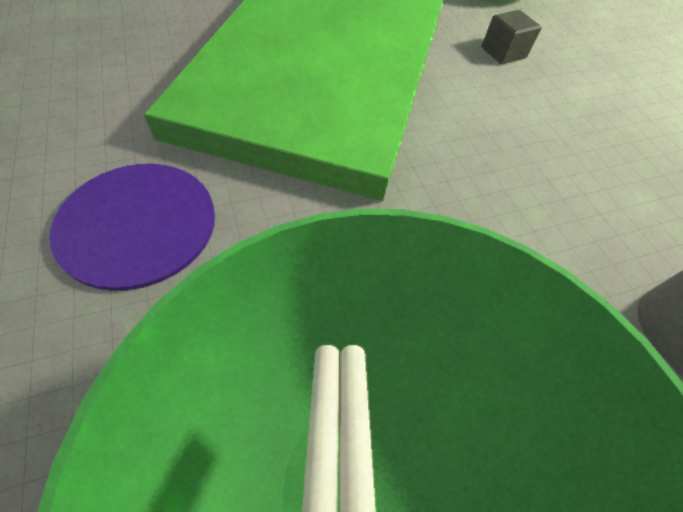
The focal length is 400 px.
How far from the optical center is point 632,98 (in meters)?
0.330

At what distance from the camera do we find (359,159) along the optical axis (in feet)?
0.783

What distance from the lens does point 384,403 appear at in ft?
0.596

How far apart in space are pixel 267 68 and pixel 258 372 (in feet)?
0.698

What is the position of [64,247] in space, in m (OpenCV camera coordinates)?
(-0.148, -0.005, 0.212)

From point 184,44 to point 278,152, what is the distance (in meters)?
0.164

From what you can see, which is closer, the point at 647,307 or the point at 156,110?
the point at 647,307

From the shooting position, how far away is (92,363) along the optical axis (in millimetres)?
185

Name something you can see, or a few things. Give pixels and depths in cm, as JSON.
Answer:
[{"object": "bowl", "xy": [444, 372], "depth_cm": 18.4}, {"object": "block", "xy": [510, 36], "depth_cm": 32.2}, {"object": "coaster", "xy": [132, 227], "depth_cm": 22.2}, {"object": "box", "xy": [304, 90], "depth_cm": 27.0}]

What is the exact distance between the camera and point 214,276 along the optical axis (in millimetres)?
142

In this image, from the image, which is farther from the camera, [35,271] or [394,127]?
[394,127]

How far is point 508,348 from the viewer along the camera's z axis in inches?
6.81

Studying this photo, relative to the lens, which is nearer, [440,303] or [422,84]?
[440,303]

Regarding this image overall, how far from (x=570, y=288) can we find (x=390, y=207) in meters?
0.122

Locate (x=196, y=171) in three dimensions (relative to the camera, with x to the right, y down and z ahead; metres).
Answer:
(-0.092, -0.054, 0.253)

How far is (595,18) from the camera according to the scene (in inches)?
15.68

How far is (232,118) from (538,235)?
204 mm

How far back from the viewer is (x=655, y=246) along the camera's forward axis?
0.813 feet
